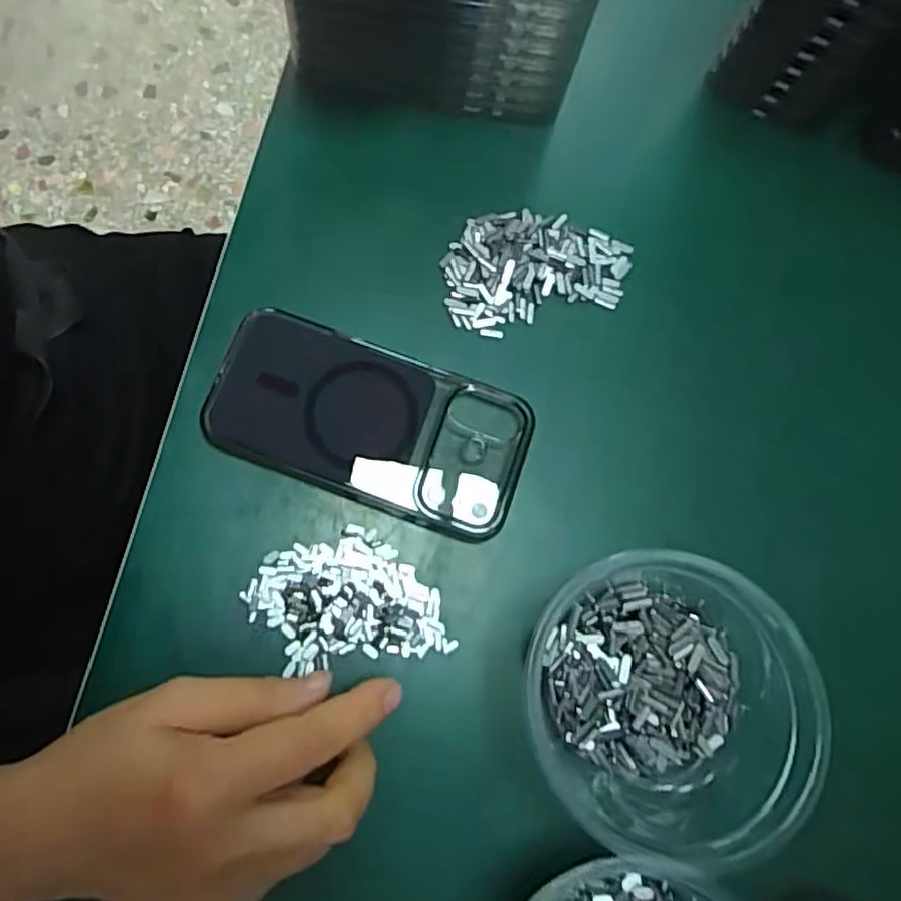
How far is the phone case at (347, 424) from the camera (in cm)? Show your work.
Opposite edges: (220, 369), (519, 478)
Physical size ≈ 15.3 cm
Size in pixels = √((519 − 220)² + (478 − 369)²) = 318 px
Focal length ≈ 680 px
Depth = focal length × physical size ÷ size in pixels = 680 × 15.3 ÷ 318 = 32.7 cm
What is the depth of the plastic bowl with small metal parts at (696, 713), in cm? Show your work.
Opposite edges: (680, 552), (682, 865)
Physical size ≈ 12.4 cm
Size in pixels = √((682 − 680)² + (865 − 552)²) = 313 px
Depth = focal length × physical size ÷ size in pixels = 680 × 12.4 ÷ 313 = 26.9 cm
